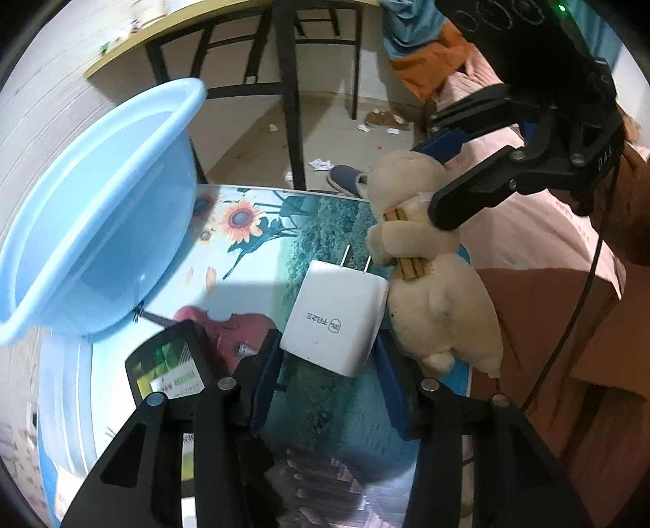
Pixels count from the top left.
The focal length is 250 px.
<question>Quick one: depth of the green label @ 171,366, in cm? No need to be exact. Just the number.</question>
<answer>11</answer>
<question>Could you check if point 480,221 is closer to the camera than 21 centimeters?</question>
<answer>no</answer>
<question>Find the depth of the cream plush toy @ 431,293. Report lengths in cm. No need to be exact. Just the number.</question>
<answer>10</answer>
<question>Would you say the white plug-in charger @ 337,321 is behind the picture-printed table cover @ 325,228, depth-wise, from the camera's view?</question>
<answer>no</answer>
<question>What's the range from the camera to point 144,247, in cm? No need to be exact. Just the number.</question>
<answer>13</answer>
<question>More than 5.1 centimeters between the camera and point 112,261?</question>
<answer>yes</answer>
